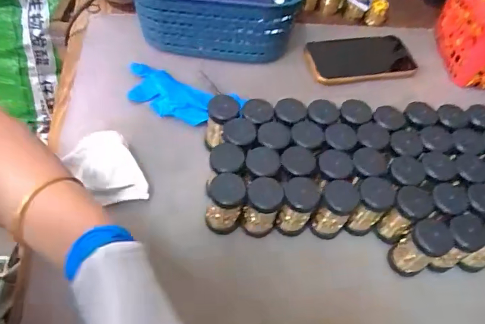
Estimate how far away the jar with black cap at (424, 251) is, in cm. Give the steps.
Edges: (390, 266), (448, 226)
Real size ~ 6.9 cm
Apparent size = sqrt((448 - 390)**2 + (266 - 226)**2) = 70 px
Focal length ~ 410 px
Depth = focal length * real size / apparent size = 410 * 6.9 / 70 = 40.4 cm
